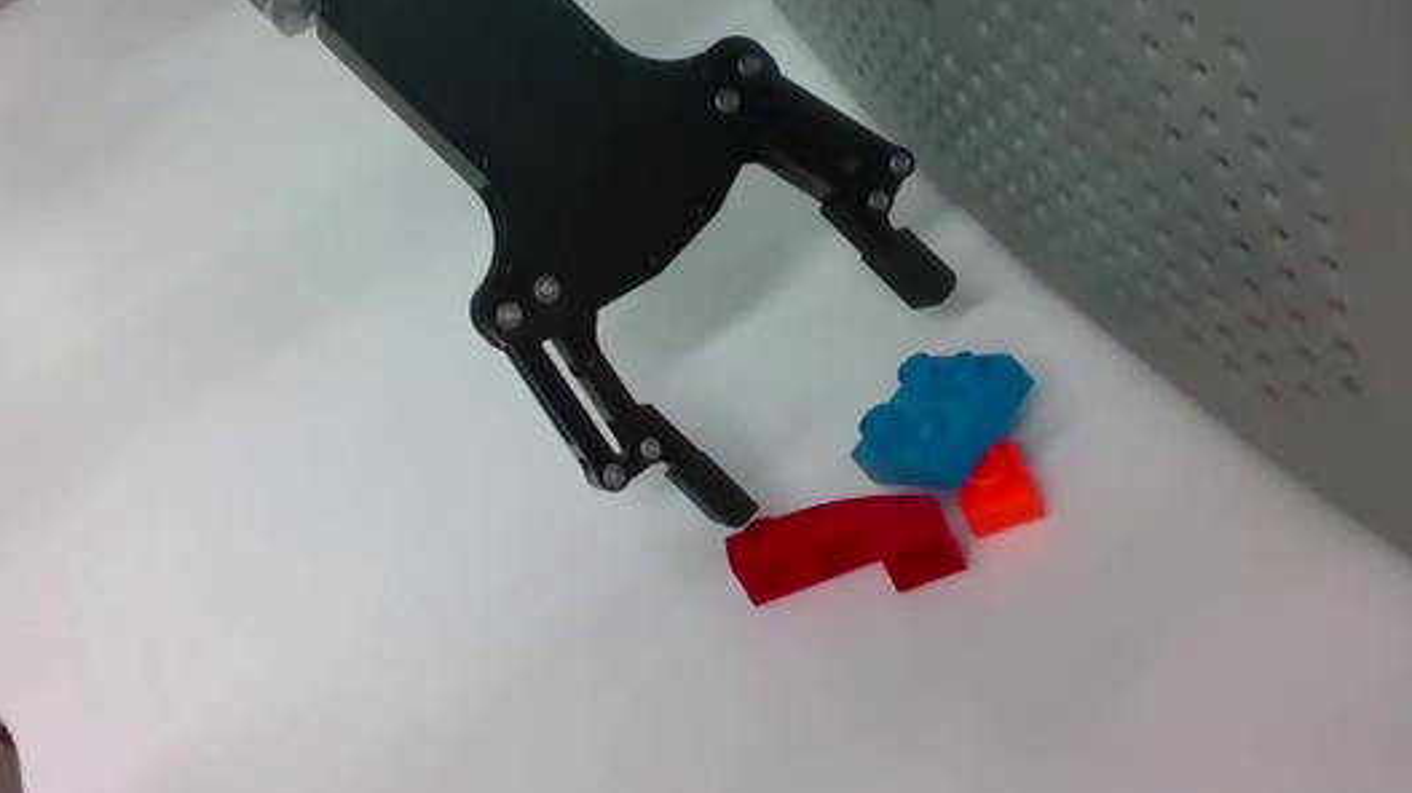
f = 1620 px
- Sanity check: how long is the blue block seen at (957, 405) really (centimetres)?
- About 3.7 centimeters, I think.
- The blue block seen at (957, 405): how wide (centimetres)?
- About 2.5 centimeters.
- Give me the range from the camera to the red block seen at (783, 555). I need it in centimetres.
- 34.8 centimeters from the camera.
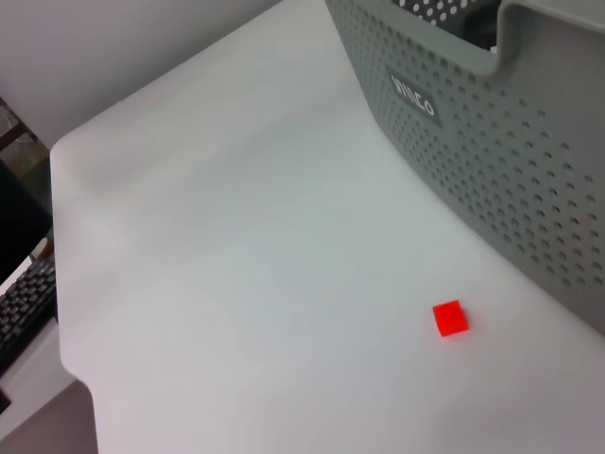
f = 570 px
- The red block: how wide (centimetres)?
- About 1.6 centimeters.
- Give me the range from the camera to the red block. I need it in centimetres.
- 32.3 centimeters from the camera.
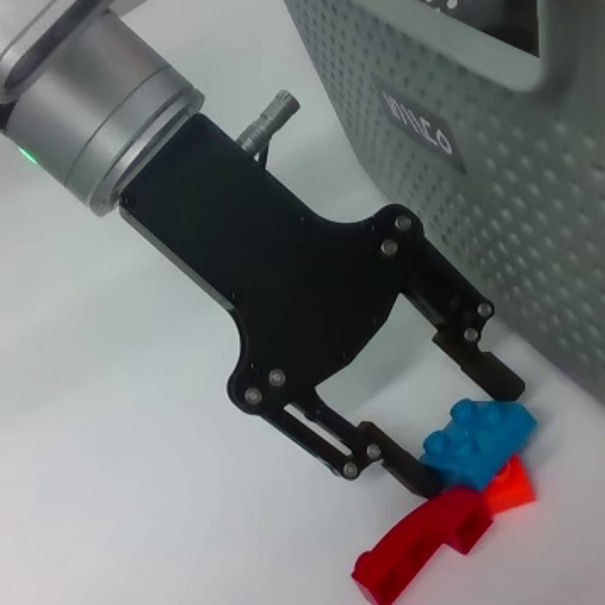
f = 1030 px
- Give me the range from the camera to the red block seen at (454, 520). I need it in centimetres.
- 33.3 centimeters from the camera.
